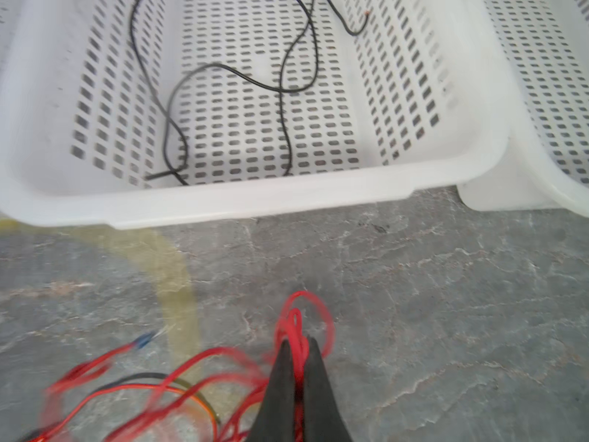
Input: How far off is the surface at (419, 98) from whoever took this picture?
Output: approximately 17.4 cm
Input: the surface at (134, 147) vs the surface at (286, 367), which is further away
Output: the surface at (134, 147)
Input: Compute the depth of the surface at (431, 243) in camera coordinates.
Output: approximately 21.6 cm
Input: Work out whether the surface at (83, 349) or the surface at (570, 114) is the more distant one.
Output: the surface at (570, 114)
